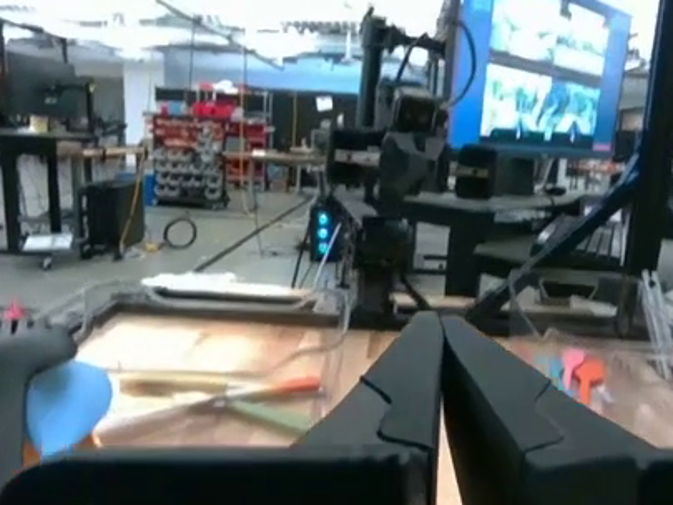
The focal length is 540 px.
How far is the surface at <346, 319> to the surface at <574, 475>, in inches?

28.1 in

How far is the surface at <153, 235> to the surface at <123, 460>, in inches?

200.3 in

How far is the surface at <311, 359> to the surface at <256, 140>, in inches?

191.6 in

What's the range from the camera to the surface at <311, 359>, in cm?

65.7 cm

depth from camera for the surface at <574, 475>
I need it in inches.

1.8 in

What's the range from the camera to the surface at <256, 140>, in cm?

531.1 cm

